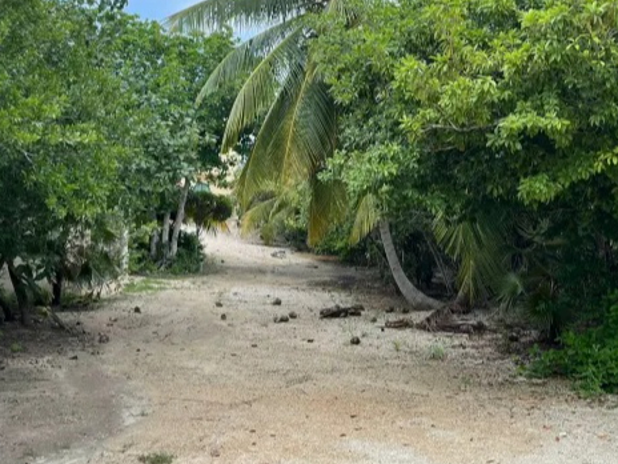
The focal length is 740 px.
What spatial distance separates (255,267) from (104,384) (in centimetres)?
1783

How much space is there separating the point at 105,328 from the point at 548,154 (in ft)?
27.4

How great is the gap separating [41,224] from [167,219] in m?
15.0

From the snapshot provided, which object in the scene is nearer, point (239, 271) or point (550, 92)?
point (550, 92)

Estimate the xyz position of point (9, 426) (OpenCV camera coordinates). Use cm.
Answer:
(-266, 172, 690)

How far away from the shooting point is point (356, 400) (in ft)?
24.9

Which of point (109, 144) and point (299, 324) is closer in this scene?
point (109, 144)

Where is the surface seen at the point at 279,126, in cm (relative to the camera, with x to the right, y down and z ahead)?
(-54, -194, 1357)

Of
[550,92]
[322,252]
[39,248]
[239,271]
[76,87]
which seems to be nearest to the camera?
[550,92]

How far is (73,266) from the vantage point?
1361cm

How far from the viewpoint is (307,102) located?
1285 cm

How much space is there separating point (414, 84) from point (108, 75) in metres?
3.66

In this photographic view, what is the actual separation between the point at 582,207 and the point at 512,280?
264cm

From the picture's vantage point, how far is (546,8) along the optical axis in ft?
19.5

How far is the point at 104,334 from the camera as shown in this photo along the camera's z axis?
12036 mm

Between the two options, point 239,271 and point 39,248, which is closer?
point 39,248

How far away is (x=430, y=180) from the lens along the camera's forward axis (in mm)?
7902

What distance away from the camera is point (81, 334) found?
11.8 metres

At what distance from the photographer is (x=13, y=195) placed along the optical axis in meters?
7.54

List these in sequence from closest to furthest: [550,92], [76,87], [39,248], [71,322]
[550,92] → [76,87] → [39,248] → [71,322]

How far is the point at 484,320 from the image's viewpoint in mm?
13235

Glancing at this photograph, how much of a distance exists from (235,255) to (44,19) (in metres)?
24.1

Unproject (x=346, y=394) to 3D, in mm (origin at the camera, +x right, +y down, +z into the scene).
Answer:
(406, 1700, 7912)
